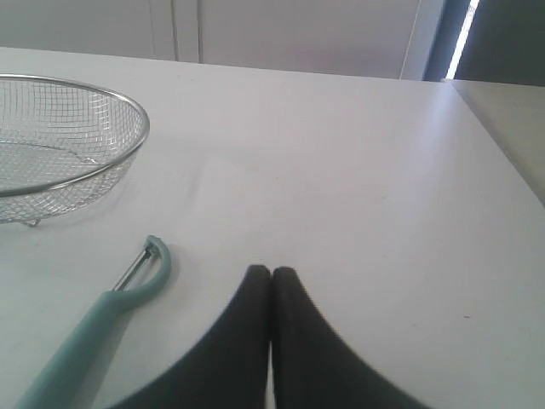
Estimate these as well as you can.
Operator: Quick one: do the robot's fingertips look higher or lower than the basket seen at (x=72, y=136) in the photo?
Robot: lower
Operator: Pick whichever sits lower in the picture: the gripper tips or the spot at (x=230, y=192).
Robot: the gripper tips
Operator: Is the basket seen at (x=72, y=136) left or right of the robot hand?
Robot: left
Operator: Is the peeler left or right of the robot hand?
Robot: left
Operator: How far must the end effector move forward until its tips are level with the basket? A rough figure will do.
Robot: 14 inches
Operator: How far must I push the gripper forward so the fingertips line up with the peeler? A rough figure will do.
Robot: 3 inches
